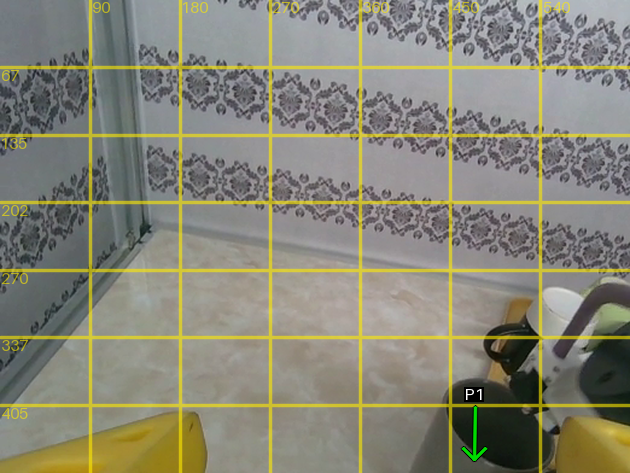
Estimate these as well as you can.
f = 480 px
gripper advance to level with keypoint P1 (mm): 144
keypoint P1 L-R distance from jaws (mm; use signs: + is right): +58
